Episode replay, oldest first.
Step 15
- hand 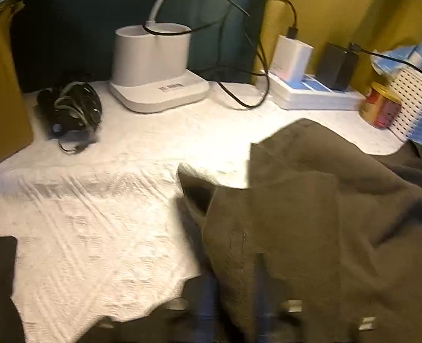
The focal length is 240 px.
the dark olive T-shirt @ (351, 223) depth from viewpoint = 6 in
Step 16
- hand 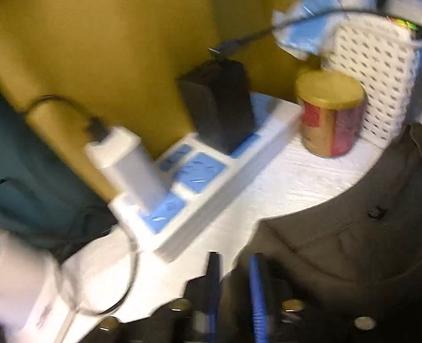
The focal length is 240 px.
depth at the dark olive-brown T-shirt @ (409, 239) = 5 in
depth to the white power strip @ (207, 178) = 7 in
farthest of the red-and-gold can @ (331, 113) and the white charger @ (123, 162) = the red-and-gold can
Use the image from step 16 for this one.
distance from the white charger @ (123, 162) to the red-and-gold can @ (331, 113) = 6 in
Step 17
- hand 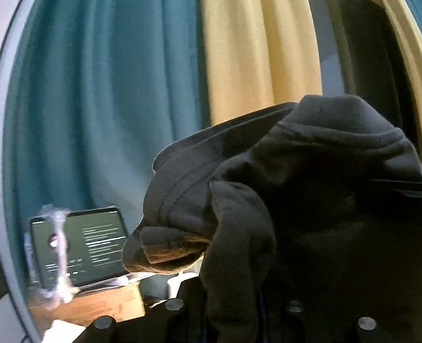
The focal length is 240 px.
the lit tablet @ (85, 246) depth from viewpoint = 17 in
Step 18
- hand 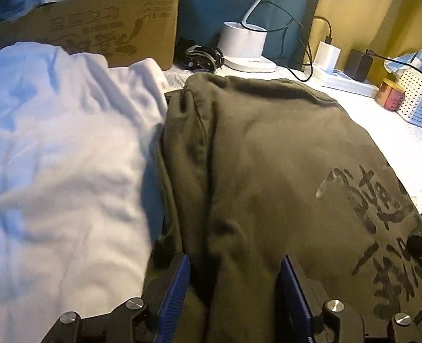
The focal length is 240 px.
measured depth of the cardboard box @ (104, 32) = 9 in
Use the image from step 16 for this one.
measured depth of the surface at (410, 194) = 5 in
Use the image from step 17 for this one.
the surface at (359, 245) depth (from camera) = 4 in
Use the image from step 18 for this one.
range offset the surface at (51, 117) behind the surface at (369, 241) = 1 in
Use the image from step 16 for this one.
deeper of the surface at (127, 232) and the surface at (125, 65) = the surface at (127, 232)
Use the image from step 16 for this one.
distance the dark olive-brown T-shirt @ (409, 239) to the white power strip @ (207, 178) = 6 in
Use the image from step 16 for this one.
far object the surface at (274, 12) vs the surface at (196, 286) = the surface at (274, 12)
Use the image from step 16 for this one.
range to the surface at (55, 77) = 5 in
